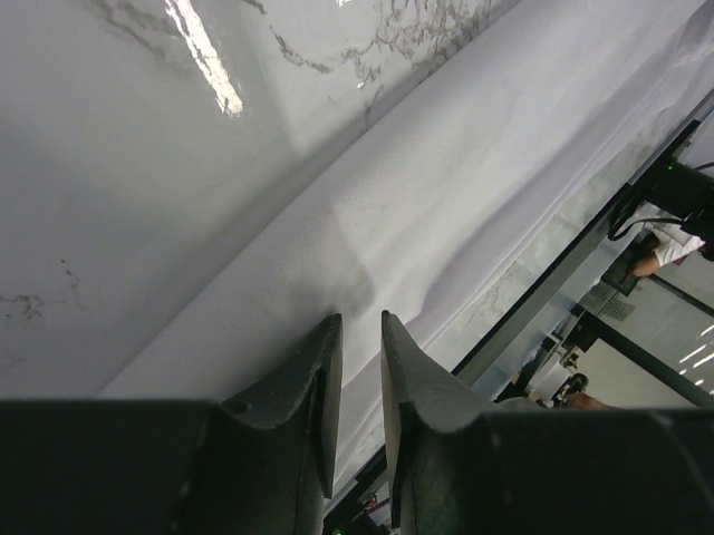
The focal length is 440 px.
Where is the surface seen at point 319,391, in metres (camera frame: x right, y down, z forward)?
(-0.011, 0.030, 0.106)

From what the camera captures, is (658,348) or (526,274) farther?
(658,348)

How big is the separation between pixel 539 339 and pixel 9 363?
919mm

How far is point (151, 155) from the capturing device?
81 millimetres

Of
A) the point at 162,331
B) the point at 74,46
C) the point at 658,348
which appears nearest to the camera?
the point at 74,46

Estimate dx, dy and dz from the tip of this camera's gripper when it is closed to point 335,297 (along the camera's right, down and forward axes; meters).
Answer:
(-0.008, -0.009, 0.005)

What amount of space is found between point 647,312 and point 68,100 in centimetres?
505.2

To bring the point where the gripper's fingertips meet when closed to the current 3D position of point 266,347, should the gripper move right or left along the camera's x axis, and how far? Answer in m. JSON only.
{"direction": "left", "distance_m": 0.029}

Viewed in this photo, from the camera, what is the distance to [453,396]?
0.083m

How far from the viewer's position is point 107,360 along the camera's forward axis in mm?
104

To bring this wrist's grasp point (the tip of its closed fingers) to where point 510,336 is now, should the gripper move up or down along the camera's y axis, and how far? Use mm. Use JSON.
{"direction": "down", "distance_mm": 66}

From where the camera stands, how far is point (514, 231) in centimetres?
25.8

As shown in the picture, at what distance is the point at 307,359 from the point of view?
0.105 m

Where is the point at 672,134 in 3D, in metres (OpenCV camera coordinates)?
(0.389, -0.171, 0.546)

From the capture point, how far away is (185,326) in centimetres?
11.0

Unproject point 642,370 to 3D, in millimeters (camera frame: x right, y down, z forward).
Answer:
(2795, 1017, 4350)

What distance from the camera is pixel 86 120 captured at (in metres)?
0.070

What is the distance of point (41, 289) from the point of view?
8.2 cm

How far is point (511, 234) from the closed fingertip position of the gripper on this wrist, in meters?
0.144

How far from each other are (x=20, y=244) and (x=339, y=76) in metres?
0.073

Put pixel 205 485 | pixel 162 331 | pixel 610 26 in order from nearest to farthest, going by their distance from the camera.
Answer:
pixel 205 485
pixel 162 331
pixel 610 26

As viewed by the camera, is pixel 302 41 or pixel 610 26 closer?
pixel 302 41

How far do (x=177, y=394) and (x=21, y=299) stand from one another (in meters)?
0.050

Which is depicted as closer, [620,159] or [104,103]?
[104,103]

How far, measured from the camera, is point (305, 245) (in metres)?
0.124

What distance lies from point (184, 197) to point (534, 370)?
3.628 ft

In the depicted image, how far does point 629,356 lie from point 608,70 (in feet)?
16.918
